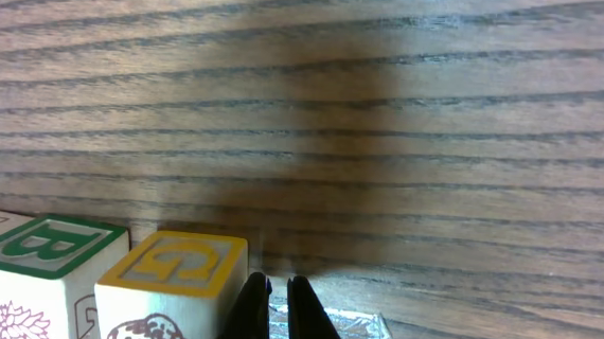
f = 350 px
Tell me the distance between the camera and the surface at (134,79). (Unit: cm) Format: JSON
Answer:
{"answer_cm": 9.3}
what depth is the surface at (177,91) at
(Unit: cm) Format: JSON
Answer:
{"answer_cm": 9.3}
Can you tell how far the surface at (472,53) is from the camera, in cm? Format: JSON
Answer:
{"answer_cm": 8.4}
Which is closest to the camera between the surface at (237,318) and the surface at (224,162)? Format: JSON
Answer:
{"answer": "surface at (237,318)"}
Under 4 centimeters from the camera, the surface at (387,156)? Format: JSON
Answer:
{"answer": false}
